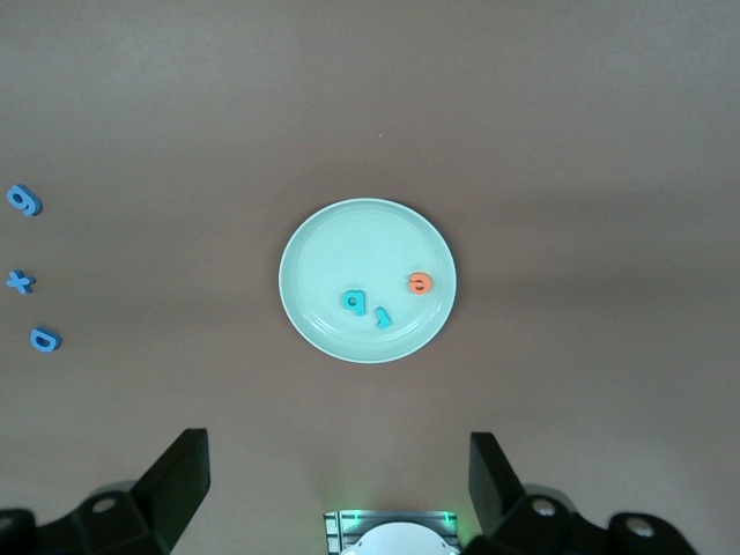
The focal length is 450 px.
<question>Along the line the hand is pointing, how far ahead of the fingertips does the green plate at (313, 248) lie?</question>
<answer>About 35.2cm along the axis.</answer>
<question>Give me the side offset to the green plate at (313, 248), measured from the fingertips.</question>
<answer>Around 5.2cm left.</answer>
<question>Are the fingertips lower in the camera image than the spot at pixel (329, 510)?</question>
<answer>No.</answer>
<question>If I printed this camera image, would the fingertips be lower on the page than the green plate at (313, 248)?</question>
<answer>Yes.</answer>
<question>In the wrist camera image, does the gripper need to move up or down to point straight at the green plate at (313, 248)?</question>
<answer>The answer is up.</answer>
